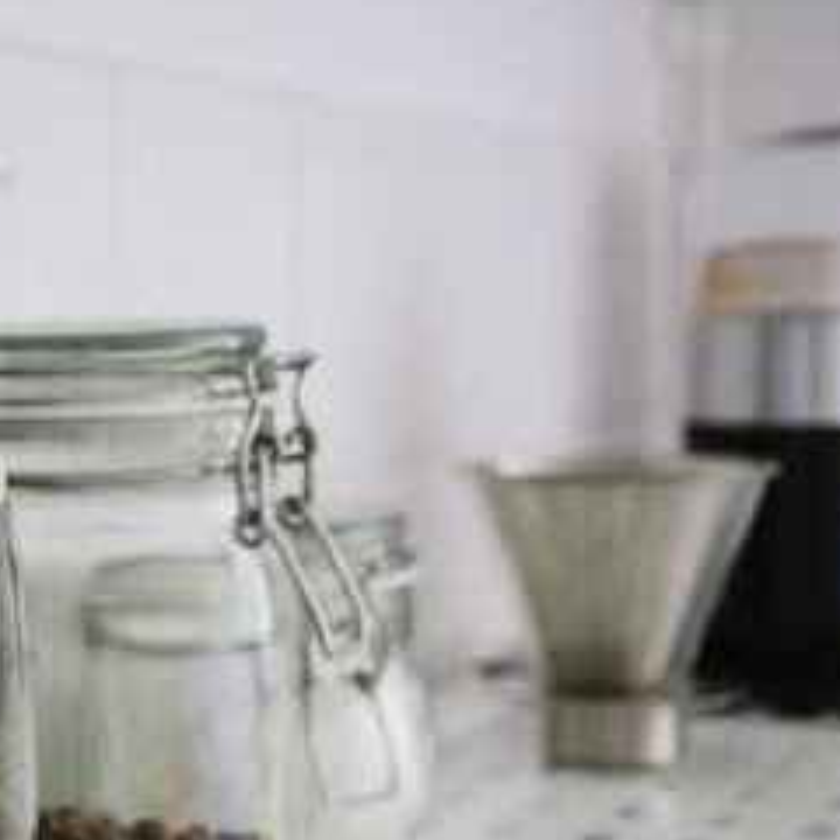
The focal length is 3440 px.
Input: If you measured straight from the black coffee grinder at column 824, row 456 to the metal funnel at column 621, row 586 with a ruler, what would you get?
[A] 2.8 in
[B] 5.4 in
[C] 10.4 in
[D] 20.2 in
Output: [B] 5.4 in
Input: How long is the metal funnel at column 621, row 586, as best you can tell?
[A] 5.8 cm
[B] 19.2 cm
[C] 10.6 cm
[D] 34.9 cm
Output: [C] 10.6 cm
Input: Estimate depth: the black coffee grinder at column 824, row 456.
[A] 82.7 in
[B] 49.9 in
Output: [B] 49.9 in
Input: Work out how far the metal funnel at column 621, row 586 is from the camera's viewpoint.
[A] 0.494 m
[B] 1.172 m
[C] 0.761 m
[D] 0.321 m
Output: [B] 1.172 m
